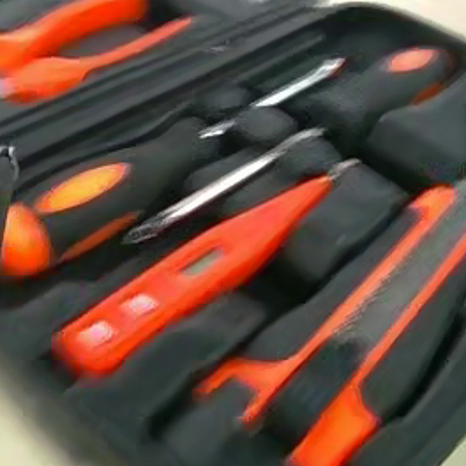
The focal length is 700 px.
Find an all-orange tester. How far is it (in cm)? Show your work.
Location: (193, 267)
Edge pixels: (180, 248), (215, 299)
Apparent size = √((215 - 180)² + (299 - 248)²) = 62 px
Physical size ≈ 1.7 cm
Depth = focal length · physical size / apparent size = 700 · 1.7 / 62 = 19.2 cm
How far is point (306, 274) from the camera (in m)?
0.210
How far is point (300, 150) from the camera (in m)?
0.245
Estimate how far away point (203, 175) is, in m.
0.233
